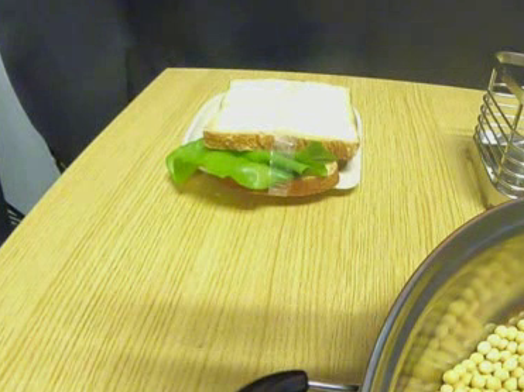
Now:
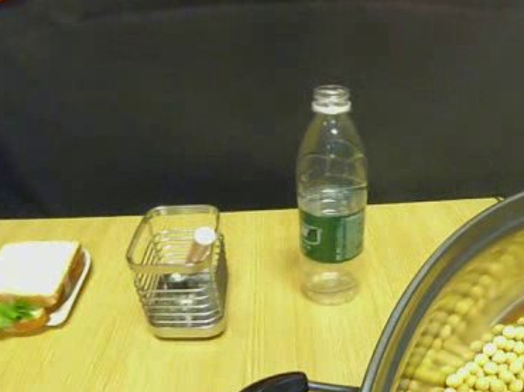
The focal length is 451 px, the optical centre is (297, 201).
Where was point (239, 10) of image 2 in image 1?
out of view
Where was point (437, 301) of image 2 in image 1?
moved
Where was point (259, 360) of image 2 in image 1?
out of view
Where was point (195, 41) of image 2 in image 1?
out of view
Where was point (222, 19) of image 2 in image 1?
out of view
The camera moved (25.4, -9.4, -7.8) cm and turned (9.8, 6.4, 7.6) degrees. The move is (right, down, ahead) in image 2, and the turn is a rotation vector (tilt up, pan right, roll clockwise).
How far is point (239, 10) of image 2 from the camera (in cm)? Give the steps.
In image 1: out of view, so can't triangulate
Depth by eye ≈ 55.1 cm
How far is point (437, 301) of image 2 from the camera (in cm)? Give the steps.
In image 1: it moved, so can't triangulate
Depth by eye ≈ 16.2 cm
